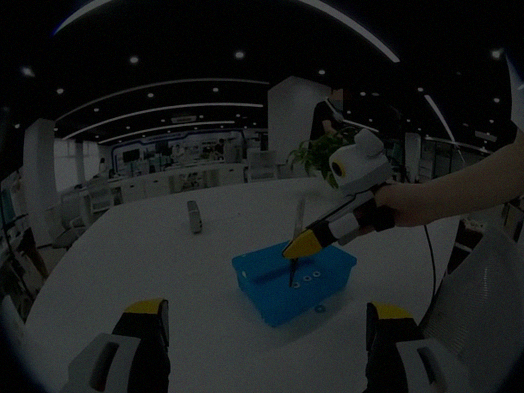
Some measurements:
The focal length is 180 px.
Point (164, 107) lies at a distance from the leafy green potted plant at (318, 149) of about 4.57 meters.
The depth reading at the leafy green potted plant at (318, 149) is 0.74 meters.
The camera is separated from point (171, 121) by 4.60 meters.
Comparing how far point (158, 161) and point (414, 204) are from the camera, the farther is point (158, 161).
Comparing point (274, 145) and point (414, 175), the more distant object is point (414, 175).
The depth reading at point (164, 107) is 3.75 meters.
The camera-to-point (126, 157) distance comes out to 3.82 meters.
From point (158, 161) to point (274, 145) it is 3.40 meters.
